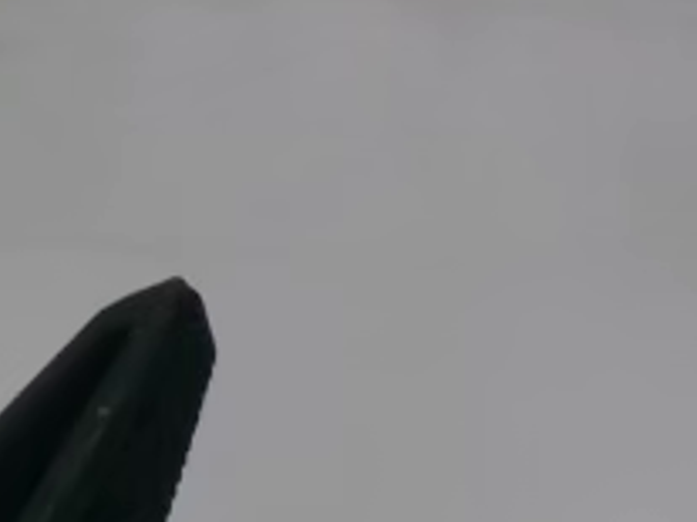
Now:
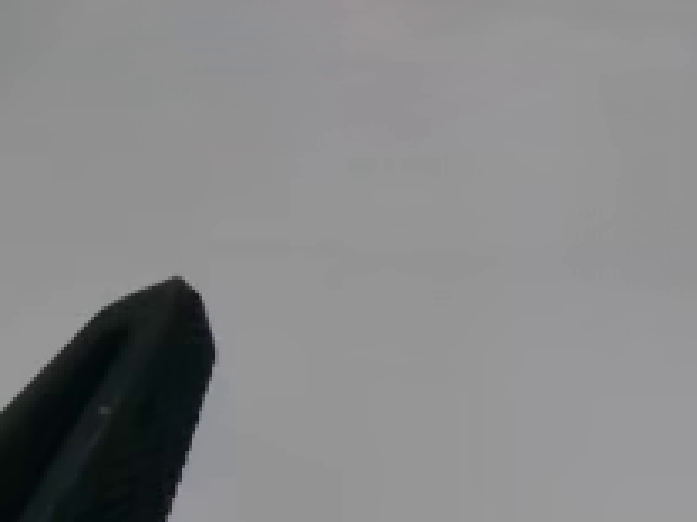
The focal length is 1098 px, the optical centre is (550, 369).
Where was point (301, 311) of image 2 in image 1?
[302, 312]
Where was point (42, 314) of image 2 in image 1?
[44, 315]
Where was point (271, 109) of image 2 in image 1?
[272, 110]
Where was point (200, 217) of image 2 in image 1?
[202, 218]
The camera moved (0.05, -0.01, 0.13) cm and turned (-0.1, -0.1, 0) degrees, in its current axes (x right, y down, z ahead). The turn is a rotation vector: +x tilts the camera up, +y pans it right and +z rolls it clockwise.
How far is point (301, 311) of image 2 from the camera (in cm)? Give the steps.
Match in image 1: (302, 312)
Lens distortion: small
Corrected for the turn = (302, 312) rotated by (0.1, 0.1, 0) degrees = (304, 310)
Shift in x = 304 - 301 = 3 px, too small to triangulate
Estimated depth ≈ 32.3 cm
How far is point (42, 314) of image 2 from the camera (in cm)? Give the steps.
Match in image 1: (44, 315)
Lens distortion: small
Corrected for the turn = (44, 315) rotated by (0.1, 0.1, 0) degrees = (46, 313)
Shift in x = 46 - 42 = 4 px, too small to triangulate
Estimated depth ≈ 31.1 cm
